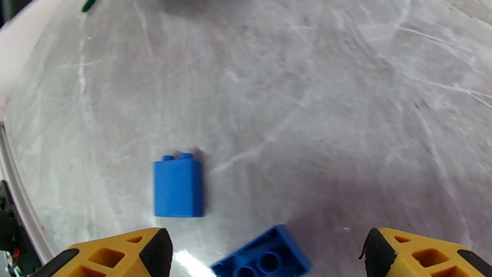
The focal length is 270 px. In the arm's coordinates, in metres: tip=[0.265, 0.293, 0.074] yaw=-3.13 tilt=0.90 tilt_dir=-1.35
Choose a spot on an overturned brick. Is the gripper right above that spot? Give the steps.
Overturned brick: pixel (261, 265)
Spot straight below the gripper: (294, 235)
Gap right in the picture ≈ -0.016 m
Gap up in the picture ≈ -0.017 m
Picture right, in the arm's axes = (cos(yaw), sin(yaw)) = (cos(-3.13), sin(-3.13)) = (-1.000, -0.012)
Picture up, in the arm's axes = (-sin(yaw), cos(yaw)) = (0.012, -1.000)
Move = gap right · picture right + gap up · picture up = -0.016 · (-1.000, -0.012) + (-0.017) · (0.012, -1.000) = (0.016, 0.017) m
Goal = tip + move = (0.265, 0.293) + (0.016, 0.017) = (0.281, 0.310) m
Distance to move = √(0.016² + 0.017²) = 0.023 m
Lined up (within 0.02 m)? 0.023 ≥ 0.02, so no
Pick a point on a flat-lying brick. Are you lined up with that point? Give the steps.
Flat-lying brick: pixel (178, 190)
Spot straight below the gripper: (294, 235)
Gap right in the picture ≈ -0.073 m
Gap up in the picture ≈ 0.026 m
Picture right, in the arm's axes = (cos(yaw), sin(yaw)) = (cos(-3.13), sin(-3.13)) = (-1.000, -0.012)
Picture up, in the arm's axes = (-sin(yaw), cos(yaw)) = (0.012, -1.000)
Move = gap right · picture right + gap up · picture up = -0.073 · (-1.000, -0.012) + 0.026 · (0.012, -1.000) = (0.073, -0.025) m
Goal = tip + move = (0.265, 0.293) + (0.073, -0.025) = (0.338, 0.268) m
Distance to move = √(0.073² + (-0.025)²) = 0.077 m
Lined up (within 0.02 m)? 0.077 ≥ 0.02, so no
